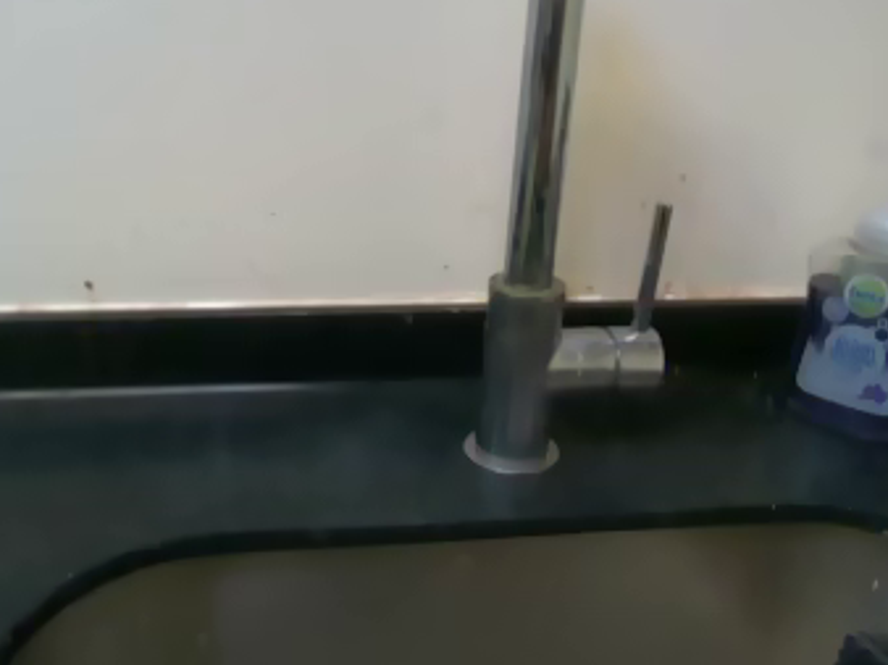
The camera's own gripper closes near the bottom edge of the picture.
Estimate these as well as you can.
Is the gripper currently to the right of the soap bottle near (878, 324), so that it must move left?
No.
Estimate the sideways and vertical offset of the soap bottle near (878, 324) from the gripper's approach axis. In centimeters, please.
It's 24.3 cm right and 12.3 cm down.
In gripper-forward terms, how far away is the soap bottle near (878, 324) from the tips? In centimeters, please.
34.3 cm in the pointing direction.
